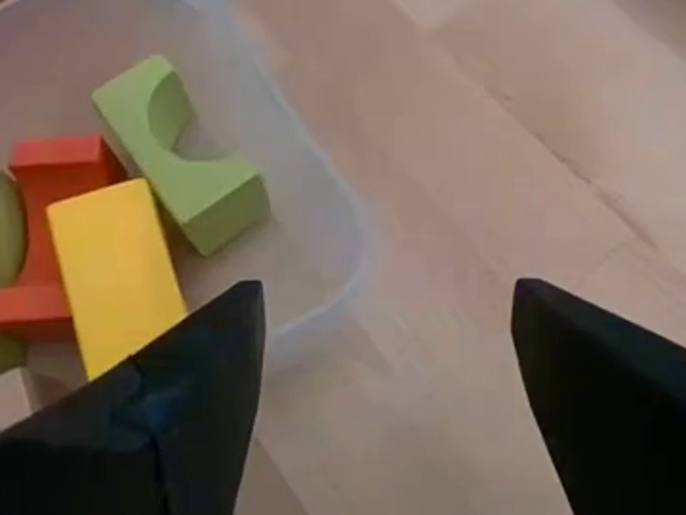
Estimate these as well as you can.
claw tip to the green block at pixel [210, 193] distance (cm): 10
